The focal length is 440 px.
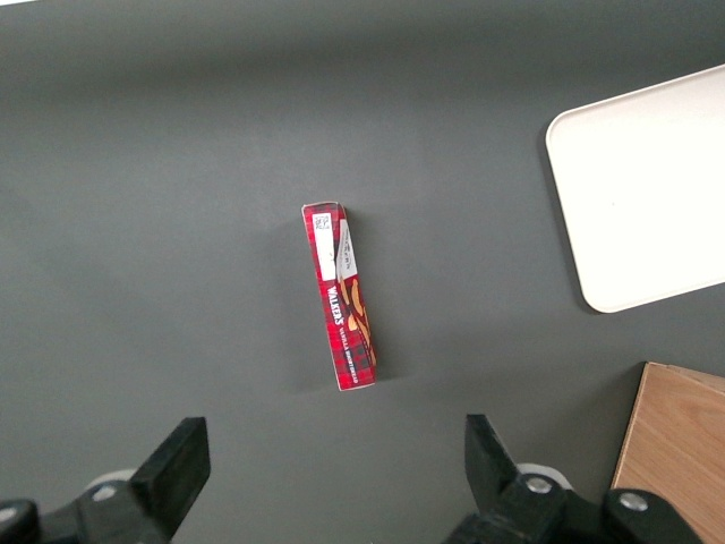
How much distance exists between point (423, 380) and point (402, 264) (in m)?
0.16

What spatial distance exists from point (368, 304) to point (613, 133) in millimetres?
385

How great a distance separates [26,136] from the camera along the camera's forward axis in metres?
0.59

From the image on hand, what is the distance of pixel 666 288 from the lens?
0.57m

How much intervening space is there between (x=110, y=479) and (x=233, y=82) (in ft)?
1.86

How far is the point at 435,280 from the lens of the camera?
1.921 ft

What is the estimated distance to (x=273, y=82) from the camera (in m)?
0.57

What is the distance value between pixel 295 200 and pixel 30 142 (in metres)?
0.37

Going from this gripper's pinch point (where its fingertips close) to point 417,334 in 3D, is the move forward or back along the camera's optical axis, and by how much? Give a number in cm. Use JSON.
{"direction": "forward", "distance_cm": 42.9}

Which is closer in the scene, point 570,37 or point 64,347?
point 570,37

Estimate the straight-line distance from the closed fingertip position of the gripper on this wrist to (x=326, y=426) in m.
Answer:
0.47

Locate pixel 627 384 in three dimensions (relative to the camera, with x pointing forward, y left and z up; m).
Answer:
(0.588, -0.352, -0.144)

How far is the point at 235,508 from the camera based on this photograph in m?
0.62

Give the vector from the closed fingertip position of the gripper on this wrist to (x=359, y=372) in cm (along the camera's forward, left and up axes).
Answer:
(33.5, -0.5, -5.5)

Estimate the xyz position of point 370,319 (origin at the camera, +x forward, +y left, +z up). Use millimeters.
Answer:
(592, -7, -55)

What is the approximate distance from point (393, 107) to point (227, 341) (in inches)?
15.14

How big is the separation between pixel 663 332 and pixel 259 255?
0.55m

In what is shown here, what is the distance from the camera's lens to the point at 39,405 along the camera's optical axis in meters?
0.62

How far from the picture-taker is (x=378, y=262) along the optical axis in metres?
0.59

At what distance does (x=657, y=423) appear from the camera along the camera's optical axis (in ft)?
1.75

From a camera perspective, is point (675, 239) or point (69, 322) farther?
point (69, 322)

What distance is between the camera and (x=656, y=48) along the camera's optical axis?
1.809 feet

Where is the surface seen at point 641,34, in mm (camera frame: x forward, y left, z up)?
(551, -348, 307)

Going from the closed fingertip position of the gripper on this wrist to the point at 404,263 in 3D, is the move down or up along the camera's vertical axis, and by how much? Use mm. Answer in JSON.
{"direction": "up", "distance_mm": 72}
